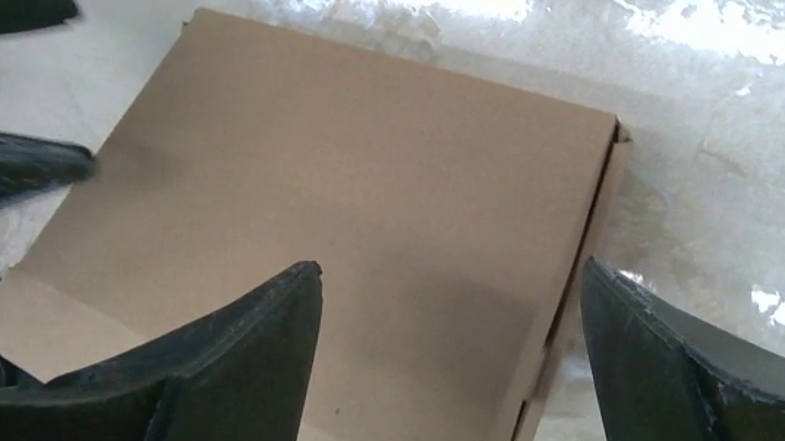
the box seen at (340, 179) fingertip range (inches): 2.9
